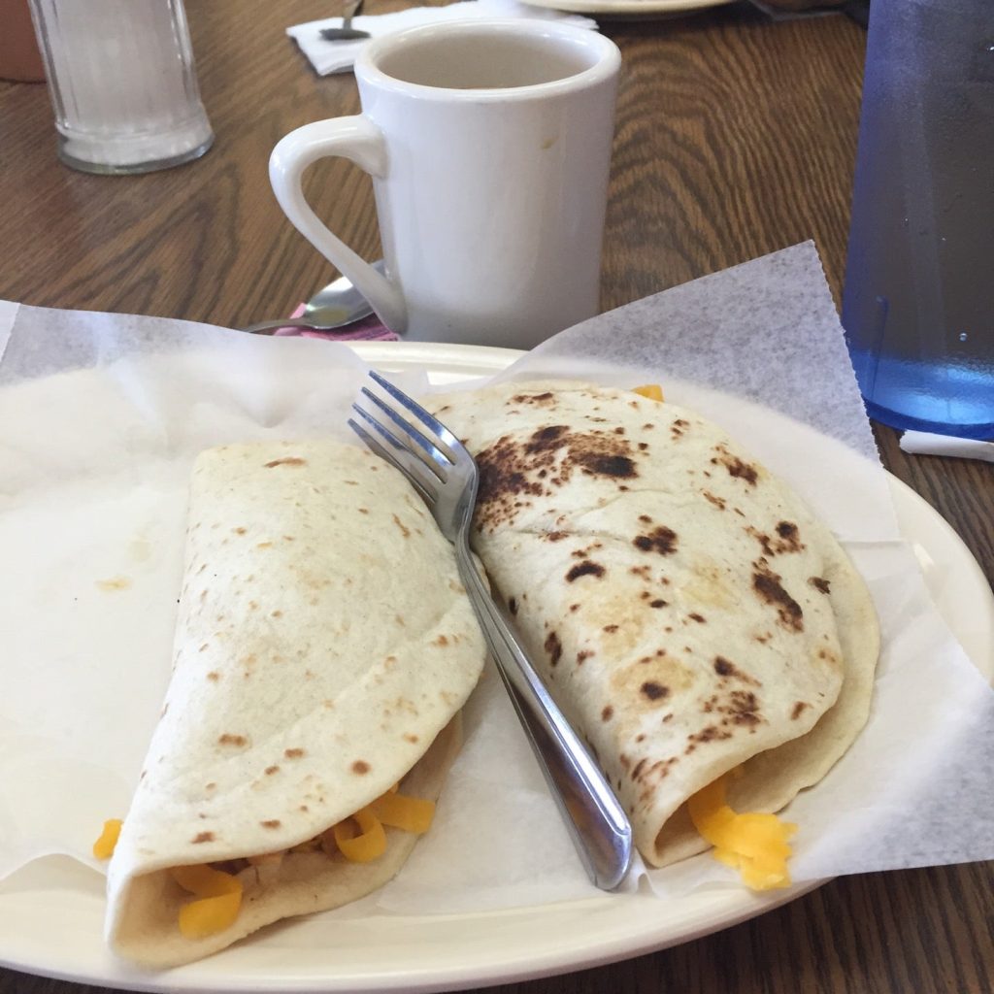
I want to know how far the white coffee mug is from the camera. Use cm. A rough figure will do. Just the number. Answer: 55
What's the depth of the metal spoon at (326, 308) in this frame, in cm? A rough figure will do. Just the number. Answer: 64
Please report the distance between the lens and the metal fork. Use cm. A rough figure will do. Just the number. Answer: 45
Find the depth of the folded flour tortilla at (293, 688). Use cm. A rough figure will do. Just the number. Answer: 44
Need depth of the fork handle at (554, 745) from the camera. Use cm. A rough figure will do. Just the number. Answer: 42
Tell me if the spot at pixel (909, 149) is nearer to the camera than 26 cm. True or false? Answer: false
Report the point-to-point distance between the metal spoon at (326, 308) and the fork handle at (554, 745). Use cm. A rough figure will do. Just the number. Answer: 27
